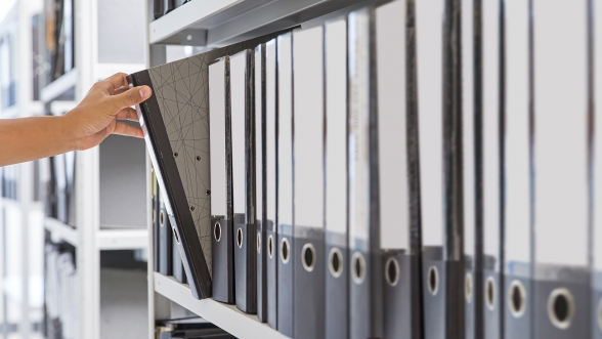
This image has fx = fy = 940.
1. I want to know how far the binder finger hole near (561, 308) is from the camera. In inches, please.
Depth: 28.6 in.
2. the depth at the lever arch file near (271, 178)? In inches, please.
37.9 in or so.
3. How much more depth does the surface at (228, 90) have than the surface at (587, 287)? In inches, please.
13.9 in farther.
